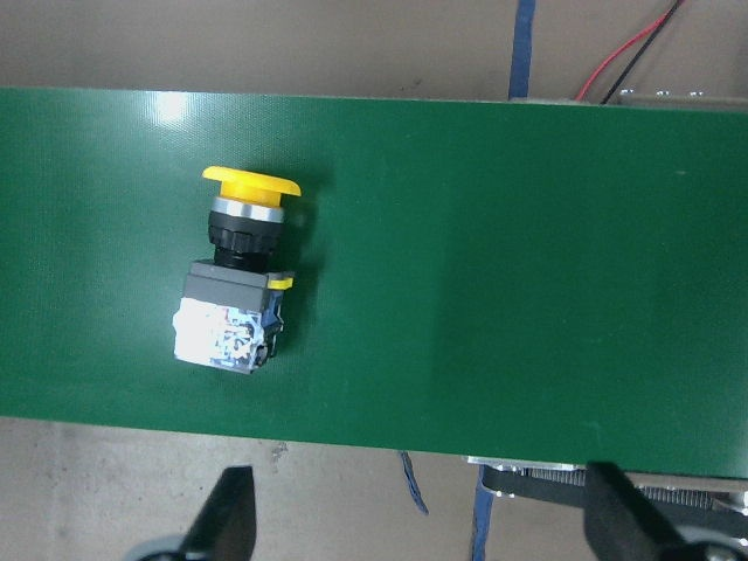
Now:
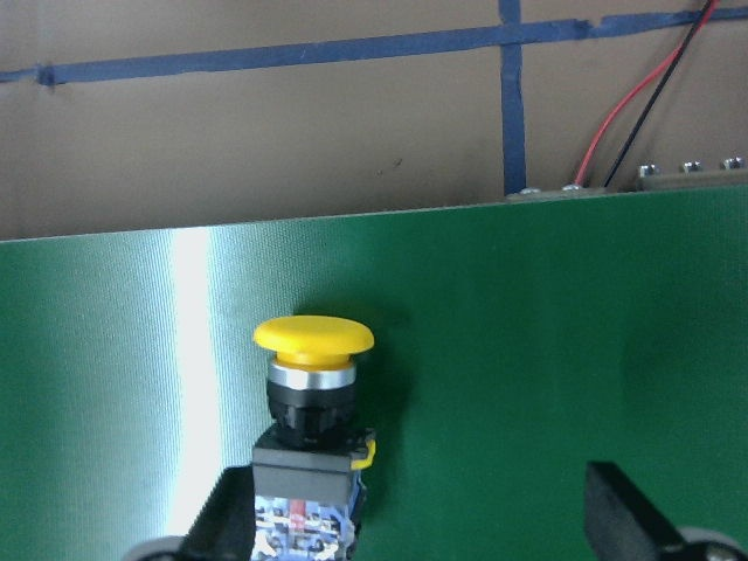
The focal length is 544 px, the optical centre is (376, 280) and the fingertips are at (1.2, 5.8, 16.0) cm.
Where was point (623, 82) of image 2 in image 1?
[619, 34]
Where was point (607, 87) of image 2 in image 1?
[605, 36]
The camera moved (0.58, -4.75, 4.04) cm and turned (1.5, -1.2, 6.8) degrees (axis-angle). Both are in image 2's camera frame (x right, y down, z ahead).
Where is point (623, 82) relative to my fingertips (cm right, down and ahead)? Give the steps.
Match in image 1: (619, 34)
Lens distortion: small
Without the rotation = (619, 34) rotated by (-1.5, 1.2, -6.8) degrees = (600, 21)
Parallax in y = 21 - 82 = -61 px
Pixels from centre = 21 - 280 = -259 px
Depth = (focal length × move down - pixels from centre × move ahead) / parallax = (544 × (-4.75) - (-259) × 4.04) / (-61) = (-2584 - (-1046.36)) / (-61) = -1537.64 / (-61) = 25.2 cm
Right of the camera = (x - centre x) × depth / focal length = (623 - 376) × 25.2 / 544 = 11.4 cm
Down from the camera = (y - centre y) × depth / focal length = (82 - 280) × 25.2 / 544 = -9.2 cm
From the fingertips = (right, down, depth) - fingertips = (11.4, -9.2, 25.2) - (1.2, 5.8, 16.0) = (10.2, -15.0, 9.2) cm
Is that point where the fingertips would close? no
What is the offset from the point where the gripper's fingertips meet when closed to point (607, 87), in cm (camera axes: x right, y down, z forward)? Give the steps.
Match in image 1: (605, 36)
Lens distortion: small
Without the rotation = (605, 36) rotated by (-1.5, 1.2, -6.8) degrees = (586, 25)
Parallax in y = 25 - 87 = -62 px
Pixels from centre = 25 - 280 = -255 px
Depth = (focal length × move down - pixels from centre × move ahead) / parallax = (544 × (-4.75) - (-255) × 4.04) / (-62) = (-2584 - (-1030.2)) / (-62) = -1553.8 / (-62) = 25.1 cm
Right of the camera = (x - centre x) × depth / focal length = (607 - 376) × 25.1 / 544 = 10.7 cm
Down from the camera = (y - centre y) × depth / focal length = (87 - 280) × 25.1 / 544 = -8.9 cm
From the fingertips = (right, down, depth) - fingertips = (10.7, -8.9, 25.1) - (1.2, 5.8, 16.0) = (9.5, -14.7, 9.1) cm
Is that point where the fingertips would close? no
